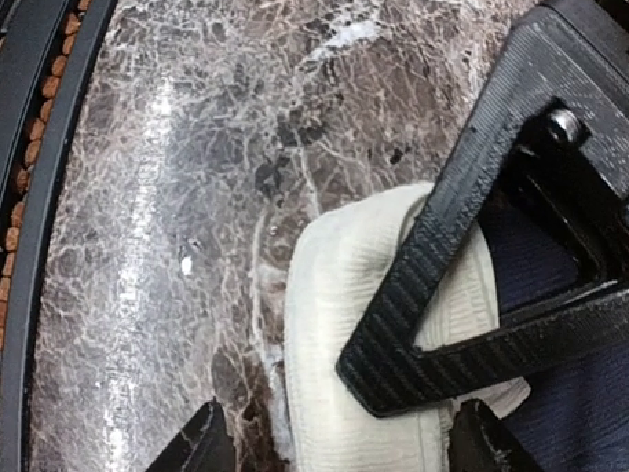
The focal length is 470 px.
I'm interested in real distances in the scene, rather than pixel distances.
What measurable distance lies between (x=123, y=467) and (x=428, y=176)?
120mm

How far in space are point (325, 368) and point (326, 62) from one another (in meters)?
0.10

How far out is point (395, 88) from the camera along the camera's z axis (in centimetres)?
14.2

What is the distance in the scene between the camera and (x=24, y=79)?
13.0 cm

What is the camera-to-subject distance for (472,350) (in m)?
0.08

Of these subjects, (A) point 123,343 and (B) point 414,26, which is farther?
(B) point 414,26

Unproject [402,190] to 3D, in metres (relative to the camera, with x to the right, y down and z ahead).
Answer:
(0.018, -0.009, 0.093)

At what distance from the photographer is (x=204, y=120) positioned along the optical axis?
13.3cm

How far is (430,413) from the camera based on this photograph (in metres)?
0.09

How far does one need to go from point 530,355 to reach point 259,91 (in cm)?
10.4

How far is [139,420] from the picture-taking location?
11.4 cm

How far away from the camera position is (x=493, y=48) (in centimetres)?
15.0

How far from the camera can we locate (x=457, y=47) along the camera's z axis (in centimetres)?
14.9

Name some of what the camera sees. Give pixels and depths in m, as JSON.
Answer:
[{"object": "waistband", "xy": [354, 427], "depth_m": 0.089}]

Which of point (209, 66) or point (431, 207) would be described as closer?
point (431, 207)

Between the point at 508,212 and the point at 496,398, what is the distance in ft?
0.15

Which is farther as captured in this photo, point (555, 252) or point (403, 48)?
point (403, 48)

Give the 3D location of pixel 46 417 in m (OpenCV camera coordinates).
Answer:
(-0.074, 0.051, 0.110)
